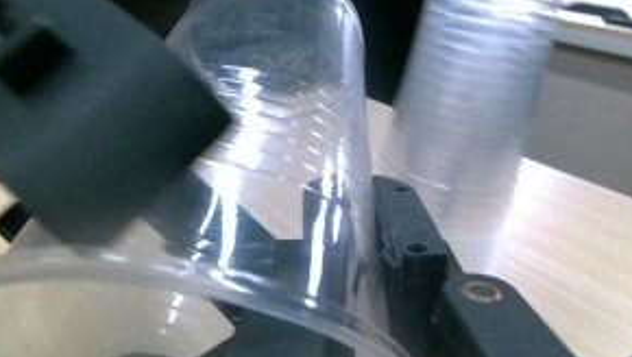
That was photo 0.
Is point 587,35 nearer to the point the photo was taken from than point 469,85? no
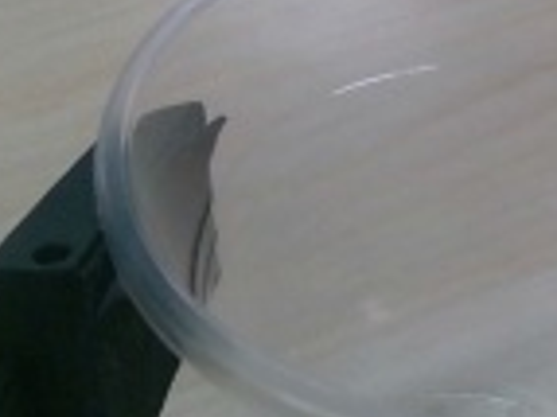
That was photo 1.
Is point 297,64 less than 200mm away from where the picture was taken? yes
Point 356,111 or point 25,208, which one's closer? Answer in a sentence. Point 356,111 is closer to the camera.
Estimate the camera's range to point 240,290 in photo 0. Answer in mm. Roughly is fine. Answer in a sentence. I'd say 60mm.
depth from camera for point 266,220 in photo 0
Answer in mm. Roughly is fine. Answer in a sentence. I'd estimate 72mm.
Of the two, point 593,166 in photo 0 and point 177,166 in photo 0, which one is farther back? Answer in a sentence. Point 593,166 in photo 0 is further.
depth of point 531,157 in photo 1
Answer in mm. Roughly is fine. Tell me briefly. 145mm or so.
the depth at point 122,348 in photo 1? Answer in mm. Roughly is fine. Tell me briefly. Depth: 80mm.
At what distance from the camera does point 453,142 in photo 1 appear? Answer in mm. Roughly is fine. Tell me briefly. 140mm, roughly.
